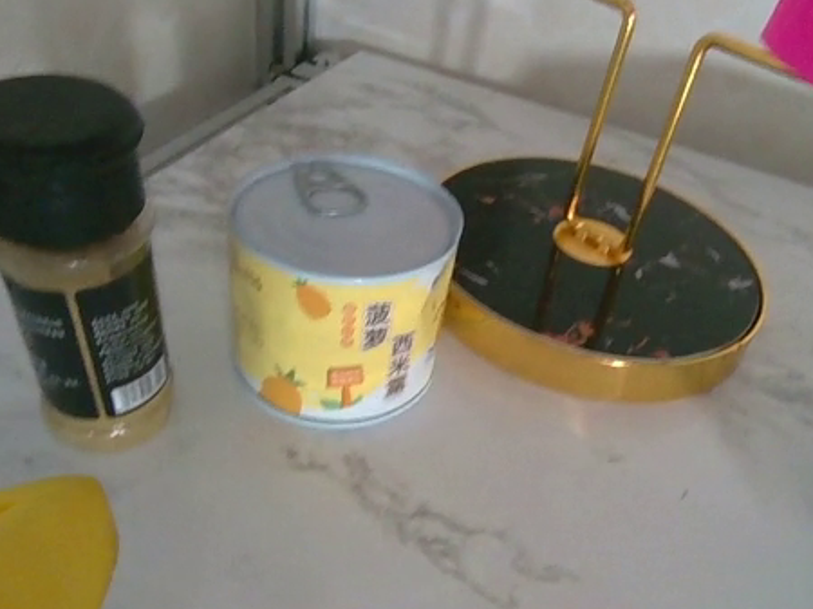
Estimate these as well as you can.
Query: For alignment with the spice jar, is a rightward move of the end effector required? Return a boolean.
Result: false
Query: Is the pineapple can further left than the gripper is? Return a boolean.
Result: true
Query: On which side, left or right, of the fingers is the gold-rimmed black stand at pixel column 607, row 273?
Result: right
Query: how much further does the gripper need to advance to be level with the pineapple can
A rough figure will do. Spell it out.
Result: eleven centimetres
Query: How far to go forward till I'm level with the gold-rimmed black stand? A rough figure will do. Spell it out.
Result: twenty centimetres
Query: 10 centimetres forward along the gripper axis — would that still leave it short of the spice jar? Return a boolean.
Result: false
